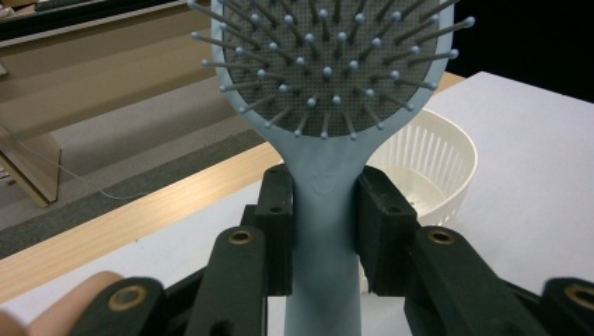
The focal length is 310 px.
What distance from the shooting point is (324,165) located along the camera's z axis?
8.2cm

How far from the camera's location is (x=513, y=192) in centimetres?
32.7

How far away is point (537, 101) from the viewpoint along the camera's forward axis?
17.72 inches

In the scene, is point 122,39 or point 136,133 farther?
point 136,133

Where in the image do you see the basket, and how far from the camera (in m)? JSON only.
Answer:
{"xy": [439, 164], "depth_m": 0.286}

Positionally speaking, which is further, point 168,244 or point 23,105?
point 23,105

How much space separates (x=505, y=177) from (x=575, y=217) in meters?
0.072

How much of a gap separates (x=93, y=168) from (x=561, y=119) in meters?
1.972

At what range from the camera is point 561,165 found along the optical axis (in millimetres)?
347

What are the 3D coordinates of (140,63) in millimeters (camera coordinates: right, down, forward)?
(-730, -489, 1409)

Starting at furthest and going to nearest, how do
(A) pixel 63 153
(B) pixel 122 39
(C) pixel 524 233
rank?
(A) pixel 63 153 → (B) pixel 122 39 → (C) pixel 524 233

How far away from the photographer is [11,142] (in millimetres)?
1301

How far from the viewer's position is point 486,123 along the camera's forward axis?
0.425m

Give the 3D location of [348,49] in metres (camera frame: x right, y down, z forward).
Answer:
(0.013, -0.029, 0.075)

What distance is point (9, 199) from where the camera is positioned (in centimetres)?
156.8

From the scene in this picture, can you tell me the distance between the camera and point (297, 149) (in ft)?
0.269

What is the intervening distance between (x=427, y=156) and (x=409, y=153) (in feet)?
0.068

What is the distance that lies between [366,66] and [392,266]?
0.050 m
